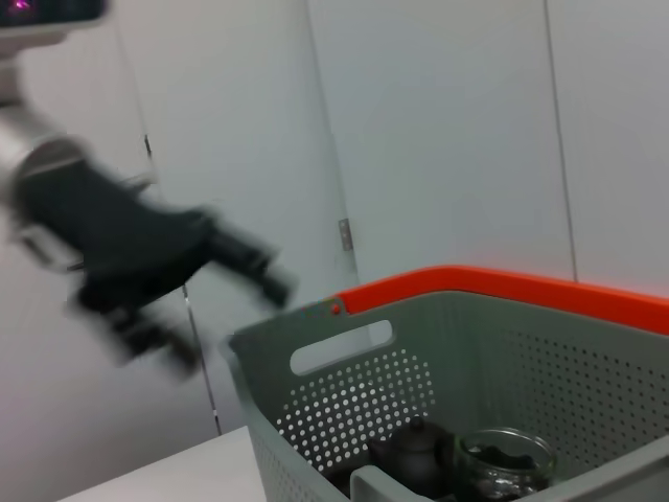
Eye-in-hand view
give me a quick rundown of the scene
A grey-green perforated basket with an orange-red handle sits on a white surface, holding a small dark teapot and a clear glass container. A blurry robot gripper hangs at the left. Plain pale panels, likely cabinet or door fronts, fill the background.
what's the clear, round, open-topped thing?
A glass jar or cup
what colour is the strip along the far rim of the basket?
Bright orange-red
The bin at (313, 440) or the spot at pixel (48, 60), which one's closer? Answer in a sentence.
In the comparison between the spot at pixel (48, 60) and the bin at (313, 440), the closer to the camera is the bin at (313, 440).
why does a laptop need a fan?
It moves hot air away from parts like the processor so they don't overheat.
